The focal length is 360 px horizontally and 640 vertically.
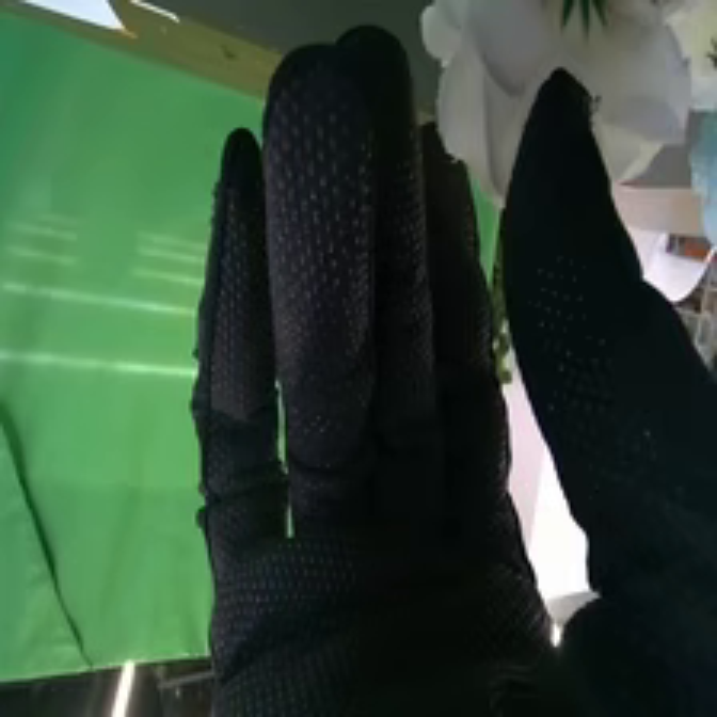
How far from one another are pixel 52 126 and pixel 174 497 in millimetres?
683

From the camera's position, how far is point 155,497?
1.176 m

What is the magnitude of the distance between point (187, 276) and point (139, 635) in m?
0.729

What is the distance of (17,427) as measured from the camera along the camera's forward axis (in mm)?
1031

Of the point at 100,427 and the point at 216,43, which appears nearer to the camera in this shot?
the point at 216,43

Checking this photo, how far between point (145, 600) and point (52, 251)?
0.682 m

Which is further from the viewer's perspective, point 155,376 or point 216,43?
point 155,376

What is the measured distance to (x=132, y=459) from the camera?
3.734 feet

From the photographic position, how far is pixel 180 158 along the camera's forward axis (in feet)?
3.444

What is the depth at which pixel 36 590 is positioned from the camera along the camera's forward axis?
3.641ft

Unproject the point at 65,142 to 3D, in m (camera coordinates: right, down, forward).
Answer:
(-0.800, -0.324, 0.967)

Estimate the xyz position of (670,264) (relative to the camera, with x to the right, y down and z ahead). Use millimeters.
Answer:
(1835, -308, 2133)

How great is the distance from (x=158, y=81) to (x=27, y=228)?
1.350 ft

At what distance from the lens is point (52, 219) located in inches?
38.65

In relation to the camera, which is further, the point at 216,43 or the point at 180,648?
the point at 180,648

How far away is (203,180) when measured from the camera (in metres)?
1.073

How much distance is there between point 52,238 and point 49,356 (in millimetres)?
193

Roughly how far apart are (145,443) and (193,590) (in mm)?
343

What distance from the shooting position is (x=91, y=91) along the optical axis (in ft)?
3.170

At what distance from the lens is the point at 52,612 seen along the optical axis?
44.70 inches

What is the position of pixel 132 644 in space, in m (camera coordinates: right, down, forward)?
(-0.789, 0.559, 1.232)
